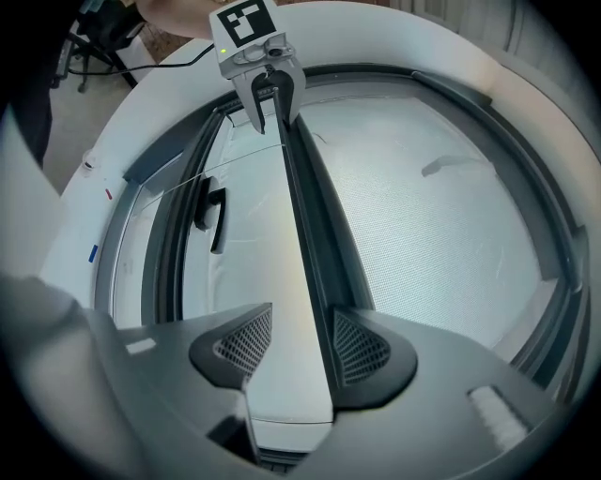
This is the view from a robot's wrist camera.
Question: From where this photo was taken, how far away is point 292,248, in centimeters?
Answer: 20.7 cm

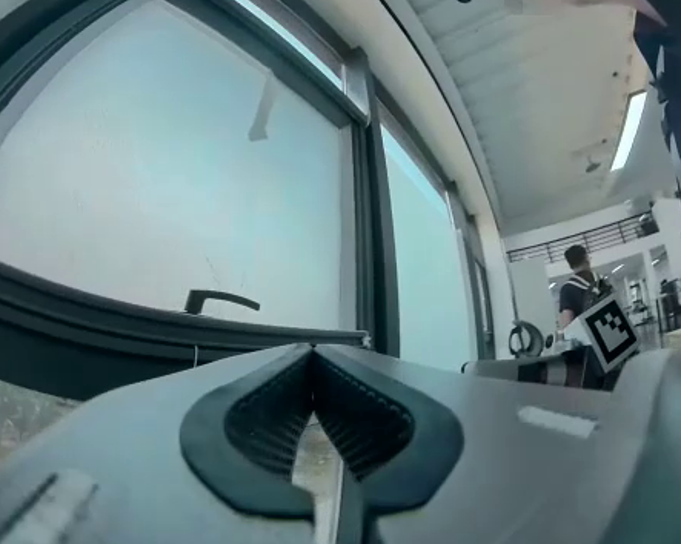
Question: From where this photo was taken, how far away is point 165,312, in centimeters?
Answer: 25.4 cm

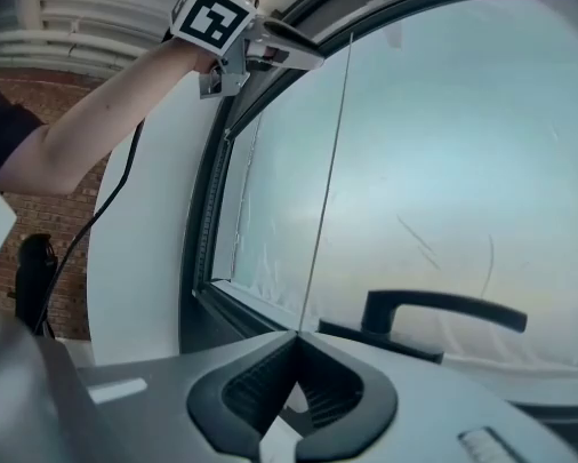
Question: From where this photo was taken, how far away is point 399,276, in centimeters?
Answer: 15.2 cm

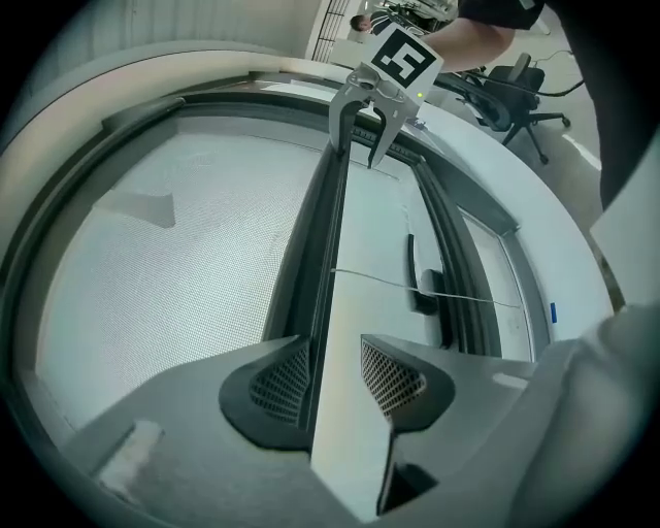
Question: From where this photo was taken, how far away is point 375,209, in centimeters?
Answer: 31.5 cm

